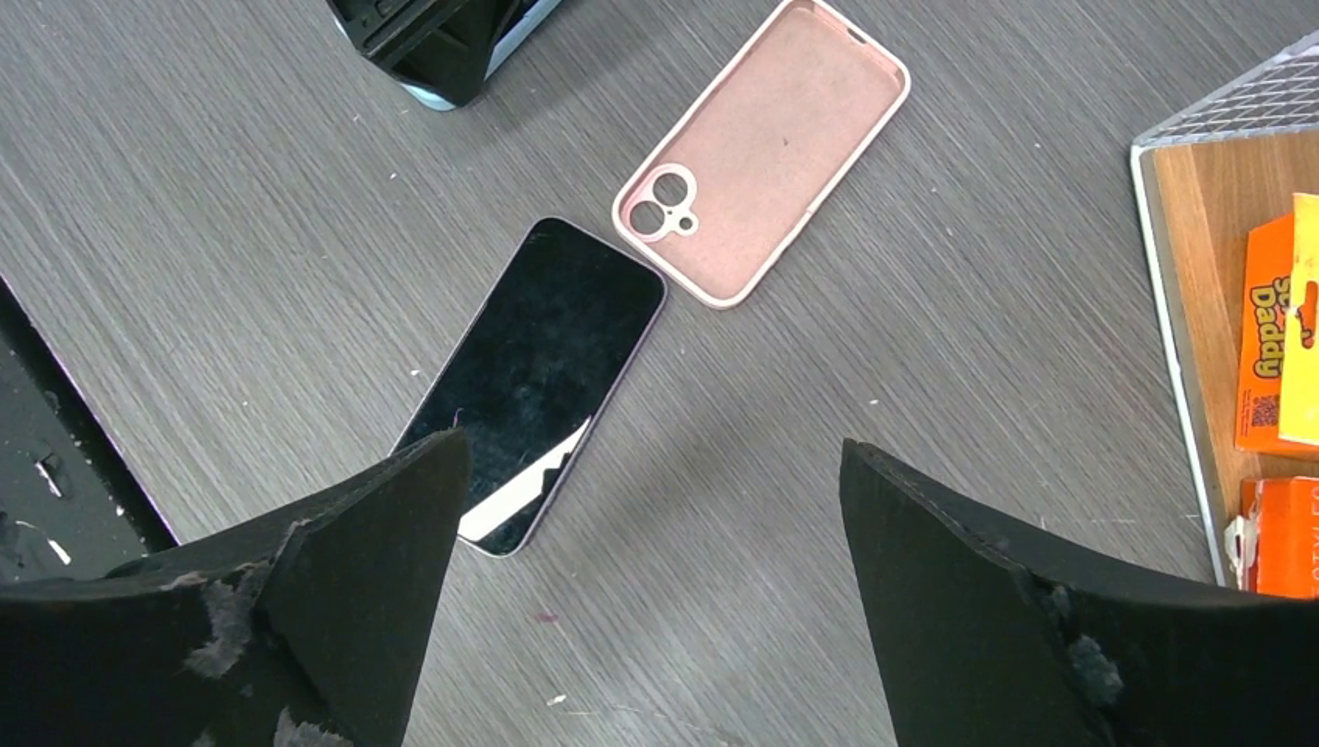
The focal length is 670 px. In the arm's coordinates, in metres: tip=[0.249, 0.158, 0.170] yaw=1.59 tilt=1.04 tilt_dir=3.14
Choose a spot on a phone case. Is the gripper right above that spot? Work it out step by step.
Phone case: pixel (776, 131)
Going straight down, the gripper lands at: (645, 467)
Offset right in the picture: about 0.062 m
Offset up in the picture: about 0.160 m
Picture right, in the arm's axes = (cos(yaw), sin(yaw)) = (cos(1.59), sin(1.59)) = (-0.019, 1.000)
Picture up, in the arm's axes = (-sin(yaw), cos(yaw)) = (-1.000, -0.019)
Move = offset right * picture right + offset up * picture up = 0.062 * (-0.019, 1.000) + 0.160 * (-1.000, -0.019) = (-0.161, 0.059) m
New position = tip + move = (0.249, 0.158) + (-0.161, 0.059) = (0.088, 0.217) m
Length of the move = sqrt((-0.161)^2 + 0.059^2) = 0.171 m
Lined up (within 0.02 m)? 0.171 >= 0.02, so no
